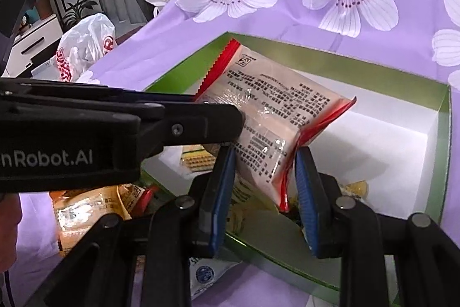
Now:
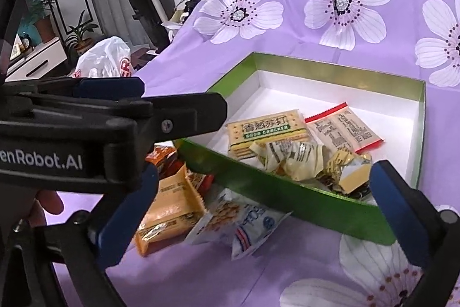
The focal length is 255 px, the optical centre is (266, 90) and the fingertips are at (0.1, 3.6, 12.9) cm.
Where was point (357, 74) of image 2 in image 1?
[360, 68]
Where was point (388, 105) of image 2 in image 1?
[394, 111]
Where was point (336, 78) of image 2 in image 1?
[332, 72]
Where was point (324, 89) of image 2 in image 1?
[316, 84]
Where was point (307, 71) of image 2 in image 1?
[298, 61]
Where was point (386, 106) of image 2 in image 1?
[392, 112]
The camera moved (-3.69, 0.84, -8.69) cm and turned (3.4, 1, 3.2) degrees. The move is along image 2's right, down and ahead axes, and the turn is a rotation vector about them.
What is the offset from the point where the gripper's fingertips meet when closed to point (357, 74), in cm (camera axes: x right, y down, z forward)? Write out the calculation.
In image 1: (360, 68)
Lens distortion: small
With the camera's turn undone = (360, 68) rotated by (-3.4, -1, -3.2) degrees = (354, 78)
Disparity in y = 78 − 74 = 4 px, too small to triangulate
Depth ≈ 33.3 cm
Right of the camera ≈ 12.4 cm
Down from the camera ≈ -2.1 cm
Offset = (right, down, depth) − fingertips = (12.4, -2.1, 33.3) − (0.1, 3.6, 12.9) = (12.3, -5.7, 20.4) cm
If I closed now, would that point be between the fingertips? no
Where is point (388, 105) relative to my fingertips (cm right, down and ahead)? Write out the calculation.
In image 1: (394, 111)
Lens distortion: large, but it mostly cancels out here
With the camera's turn undone = (394, 111) rotated by (-3.4, -1, -3.2) degrees = (391, 119)
Disparity in y = 119 − 105 = 14 px
Pixels from centre = 119 − 90 = 29 px
Depth = (focal length × move down − pixels from centre × move ahead) ÷ disparity = (255 × 0.84 − 29 × (-8.69)) ÷ 14 = (214.2 − (-252.01)) ÷ 14 = 466.21 ÷ 14 = 33.3 cm
Right of the camera ≈ 17.3 cm
Down from the camera ≈ 2.2 cm
Offset = (right, down, depth) − fingertips = (17.3, 2.2, 33.3) − (0.1, 3.6, 12.9) = (17.2, -1.4, 20.4) cm
If I closed now, would that point be between the fingertips? no
